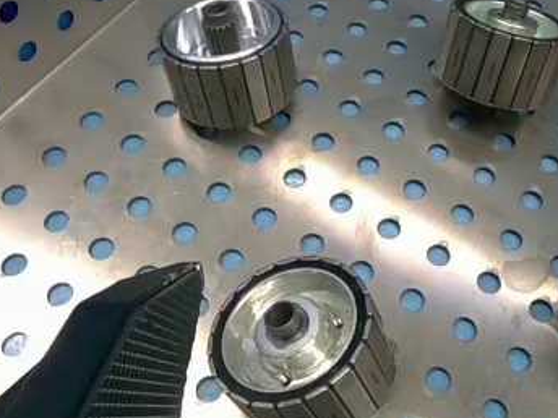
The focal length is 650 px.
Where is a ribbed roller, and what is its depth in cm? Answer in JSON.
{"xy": [505, 47], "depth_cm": 18.8}
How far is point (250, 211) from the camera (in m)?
0.19
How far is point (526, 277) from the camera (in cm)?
18.6
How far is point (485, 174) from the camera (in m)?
0.20
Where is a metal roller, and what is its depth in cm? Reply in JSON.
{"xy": [302, 355], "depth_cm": 13.8}
